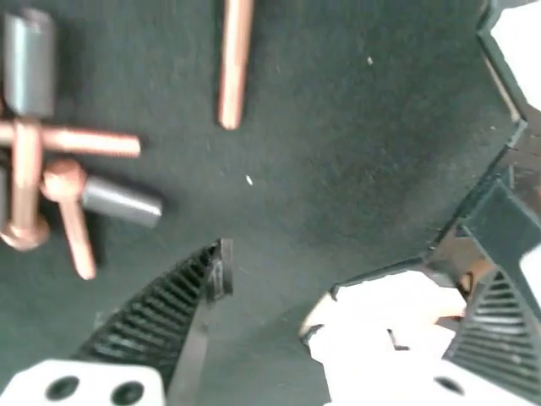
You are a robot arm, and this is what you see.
Estimate depth: the lone copper bolt at (234,59). (in centimetres) No need to be exact. Answer: Looks like 16 cm.
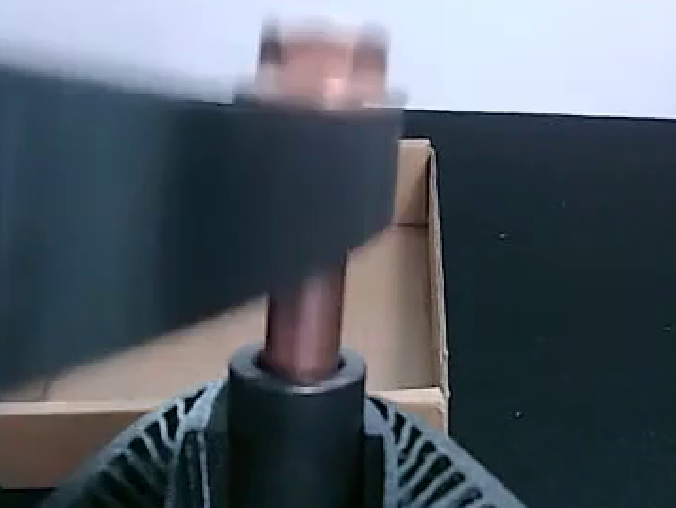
Estimate depth: the sleeve at (297,476). (in centimetres) No need to be exact. Answer: Looks like 11 cm.
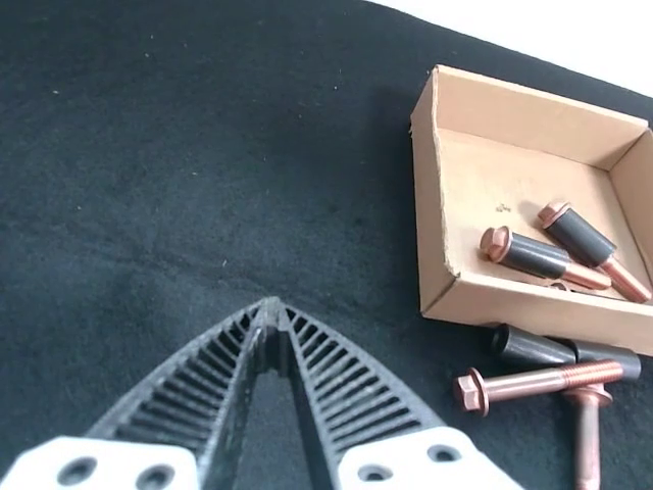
Estimate depth: the surface at (19,137). (in centimetres) No need to be exact. Answer: Looks like 25 cm.
